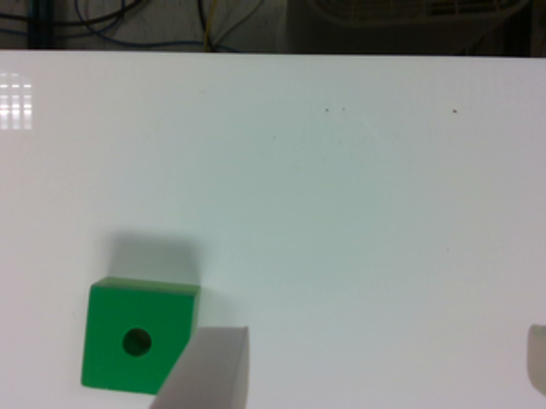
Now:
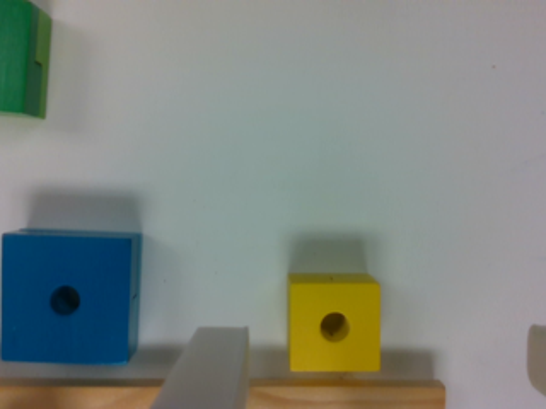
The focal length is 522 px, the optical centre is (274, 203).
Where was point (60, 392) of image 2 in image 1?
out of view
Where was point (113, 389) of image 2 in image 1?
out of view
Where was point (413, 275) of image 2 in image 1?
out of view
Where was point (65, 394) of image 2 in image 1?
out of view
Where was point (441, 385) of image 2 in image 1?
out of view
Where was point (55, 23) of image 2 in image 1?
[203, 296]
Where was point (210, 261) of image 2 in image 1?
out of view
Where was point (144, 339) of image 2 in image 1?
out of view
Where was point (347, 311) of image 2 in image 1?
out of view
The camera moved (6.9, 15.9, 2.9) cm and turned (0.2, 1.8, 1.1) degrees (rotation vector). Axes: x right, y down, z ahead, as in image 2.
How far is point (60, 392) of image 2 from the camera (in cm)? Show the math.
Match in image 1: out of view, so can't triangulate
Depth ≈ 28.4 cm
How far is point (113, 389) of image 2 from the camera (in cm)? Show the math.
Match in image 1: out of view, so can't triangulate
Depth ≈ 28.5 cm
